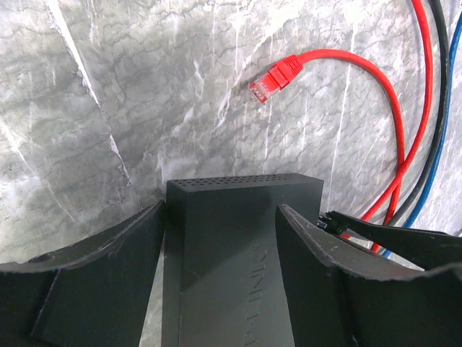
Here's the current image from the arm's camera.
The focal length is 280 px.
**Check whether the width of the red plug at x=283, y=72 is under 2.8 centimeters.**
Yes

